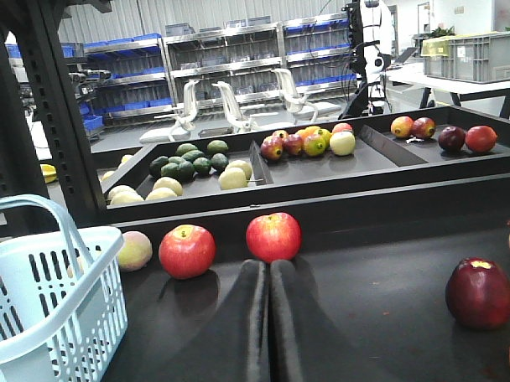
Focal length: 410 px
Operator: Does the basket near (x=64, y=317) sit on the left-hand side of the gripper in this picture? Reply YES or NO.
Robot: YES
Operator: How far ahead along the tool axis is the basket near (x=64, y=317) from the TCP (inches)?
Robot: 9.3in
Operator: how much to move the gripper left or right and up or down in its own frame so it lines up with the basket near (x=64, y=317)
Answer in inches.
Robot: left by 7.6in and down by 7.6in
